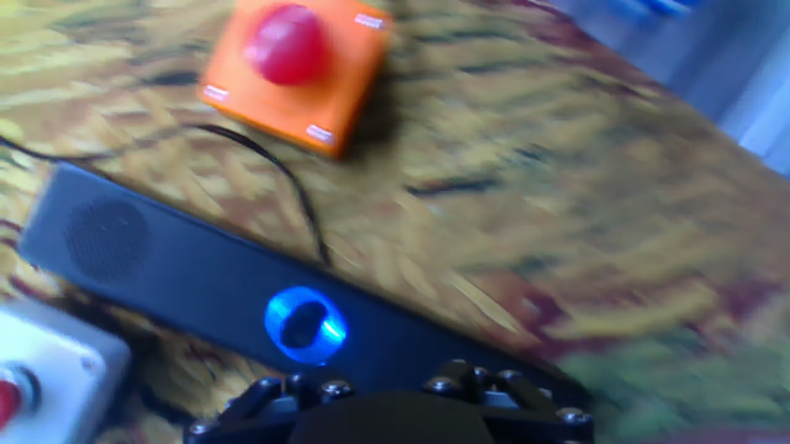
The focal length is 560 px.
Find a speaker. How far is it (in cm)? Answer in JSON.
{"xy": [220, 287], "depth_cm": 29.7}
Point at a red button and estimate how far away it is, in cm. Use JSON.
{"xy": [286, 51], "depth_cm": 26.4}
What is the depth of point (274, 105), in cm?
28.9
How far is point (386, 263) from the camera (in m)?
0.352
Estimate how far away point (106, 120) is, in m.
0.349
